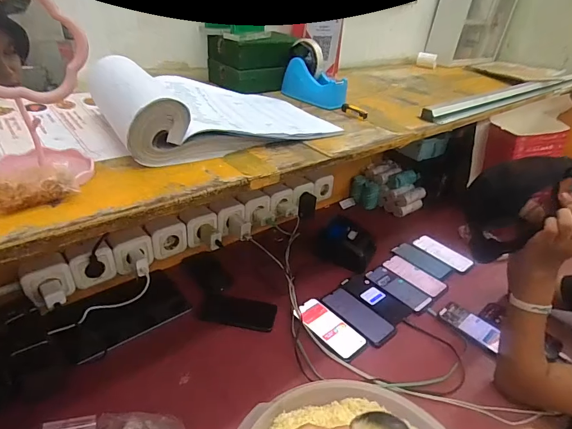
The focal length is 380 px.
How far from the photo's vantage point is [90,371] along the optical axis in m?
0.698

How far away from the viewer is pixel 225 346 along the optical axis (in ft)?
2.560

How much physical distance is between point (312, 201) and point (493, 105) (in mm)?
502

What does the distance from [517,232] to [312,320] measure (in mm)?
433

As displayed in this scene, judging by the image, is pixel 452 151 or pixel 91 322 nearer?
pixel 91 322

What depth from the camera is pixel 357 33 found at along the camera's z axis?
4.121 feet

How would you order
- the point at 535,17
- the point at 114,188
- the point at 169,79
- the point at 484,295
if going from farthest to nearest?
1. the point at 535,17
2. the point at 484,295
3. the point at 169,79
4. the point at 114,188

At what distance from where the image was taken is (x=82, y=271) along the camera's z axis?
761 mm

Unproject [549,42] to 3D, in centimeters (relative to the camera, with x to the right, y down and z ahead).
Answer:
(96.4, -62.8, 139.0)

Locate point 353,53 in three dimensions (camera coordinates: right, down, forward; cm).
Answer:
(23.1, -54.9, 129.5)

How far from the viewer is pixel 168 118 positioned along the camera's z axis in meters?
0.455

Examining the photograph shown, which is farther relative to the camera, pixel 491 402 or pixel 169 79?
pixel 491 402

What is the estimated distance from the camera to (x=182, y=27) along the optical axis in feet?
2.492

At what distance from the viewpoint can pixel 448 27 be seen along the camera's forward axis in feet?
4.121

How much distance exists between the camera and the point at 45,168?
40.8 centimetres

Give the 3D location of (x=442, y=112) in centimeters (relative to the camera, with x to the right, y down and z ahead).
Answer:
(30.6, -20.1, 74.3)

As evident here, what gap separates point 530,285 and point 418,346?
0.891ft

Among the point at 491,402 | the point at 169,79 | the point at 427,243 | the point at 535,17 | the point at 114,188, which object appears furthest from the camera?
the point at 535,17

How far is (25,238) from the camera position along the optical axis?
0.330 m

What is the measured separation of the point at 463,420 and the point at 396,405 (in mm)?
325

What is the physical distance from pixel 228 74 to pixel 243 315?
50.2 cm

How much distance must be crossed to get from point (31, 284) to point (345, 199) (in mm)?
906

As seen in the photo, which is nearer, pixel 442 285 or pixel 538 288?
pixel 538 288
